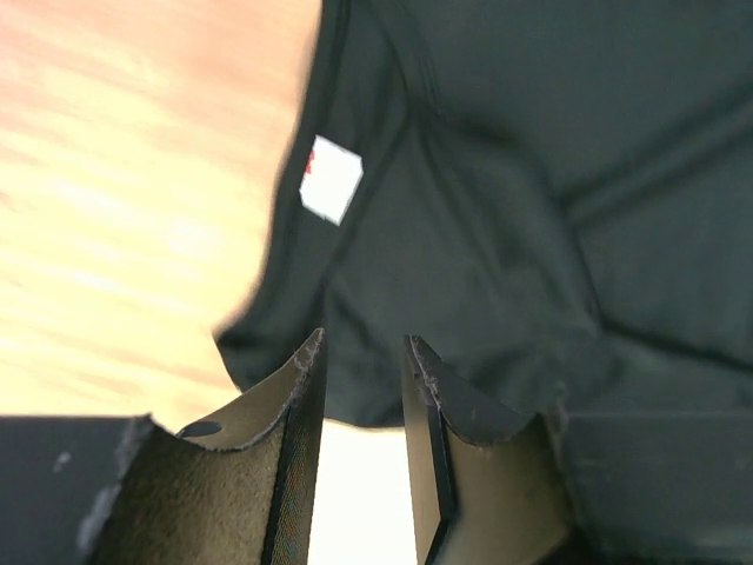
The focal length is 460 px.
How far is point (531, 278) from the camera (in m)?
0.263
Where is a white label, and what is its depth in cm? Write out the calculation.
Position in the image: (333, 173)
Edges: (314, 212), (342, 149)
Apparent size = √((342 − 314)² + (212 − 149)²) = 69 px
True size ≈ 3.5 cm
Distance = focal length × true size ÷ apparent size = 460 × 3.5 ÷ 69 = 23.3 cm
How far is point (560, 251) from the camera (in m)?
0.258
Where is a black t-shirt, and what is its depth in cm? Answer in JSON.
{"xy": [547, 220], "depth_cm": 25.1}
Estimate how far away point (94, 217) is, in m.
0.234
